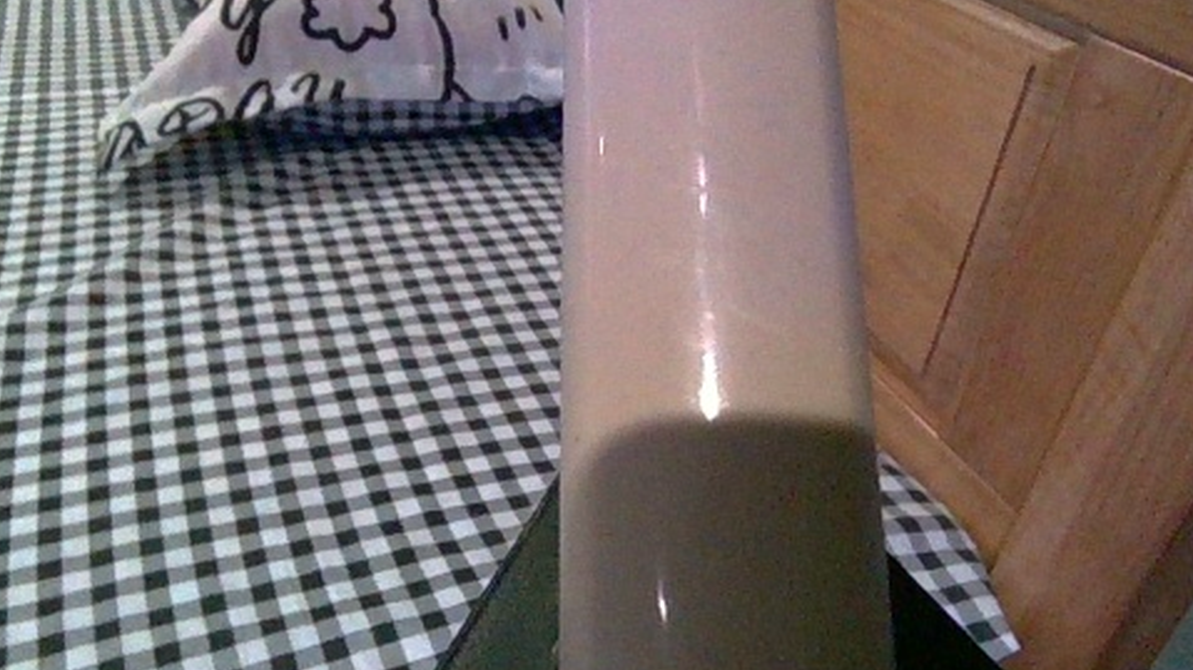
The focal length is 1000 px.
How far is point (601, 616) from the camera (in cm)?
6.8
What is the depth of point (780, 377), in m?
0.07
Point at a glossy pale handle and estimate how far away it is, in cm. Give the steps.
Location: (711, 163)
Edge pixels: (565, 266), (858, 255)
Apparent size = √((858 - 565)² + (266 - 255)²) = 293 px
True size ≈ 2.3 cm
Distance = focal length · true size / apparent size = 1000 · 2.3 / 293 = 7.8 cm
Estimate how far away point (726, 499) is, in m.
0.07
